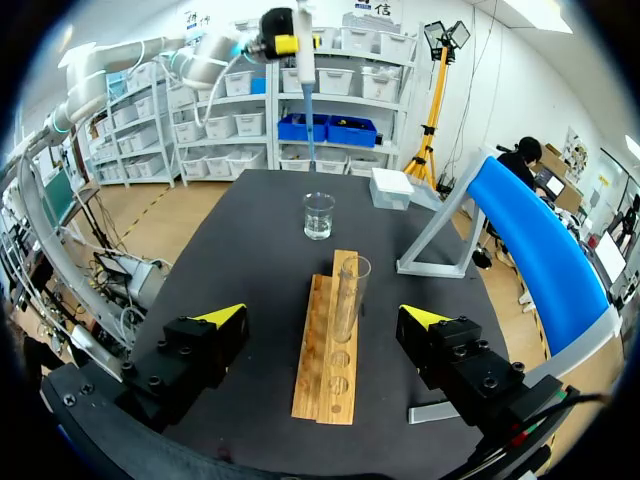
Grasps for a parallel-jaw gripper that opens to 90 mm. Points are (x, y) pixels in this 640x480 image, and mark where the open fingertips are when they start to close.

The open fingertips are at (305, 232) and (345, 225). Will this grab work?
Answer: No

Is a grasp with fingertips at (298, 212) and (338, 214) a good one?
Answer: Yes

